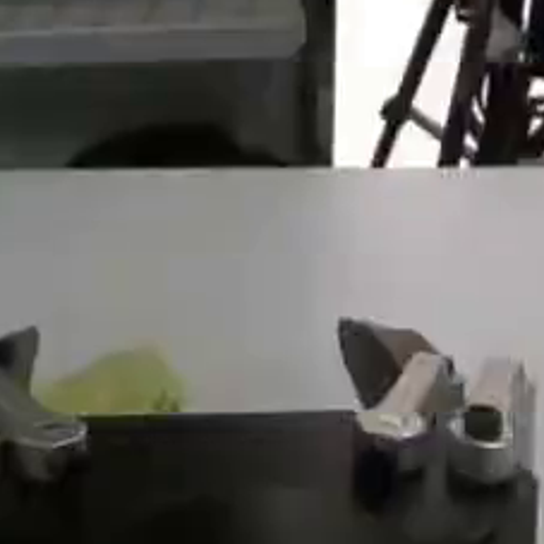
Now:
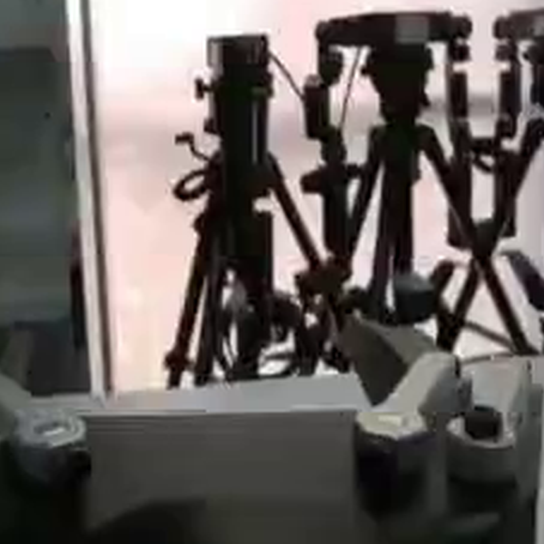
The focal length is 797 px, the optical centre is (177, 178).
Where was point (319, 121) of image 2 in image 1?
out of view
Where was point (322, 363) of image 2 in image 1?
out of view
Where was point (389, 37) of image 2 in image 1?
out of view
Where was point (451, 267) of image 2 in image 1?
out of view
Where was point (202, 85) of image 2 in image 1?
out of view
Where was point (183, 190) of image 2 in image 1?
out of view
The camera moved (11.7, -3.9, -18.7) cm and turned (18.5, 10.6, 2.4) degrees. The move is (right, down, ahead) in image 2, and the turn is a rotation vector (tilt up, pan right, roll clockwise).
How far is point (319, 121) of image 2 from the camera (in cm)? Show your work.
Same point in image 1: out of view, so can't triangulate
Depth by eye ≈ 118.3 cm
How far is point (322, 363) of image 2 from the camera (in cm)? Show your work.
Same point in image 1: out of view, so can't triangulate
Depth by eye ≈ 121.9 cm
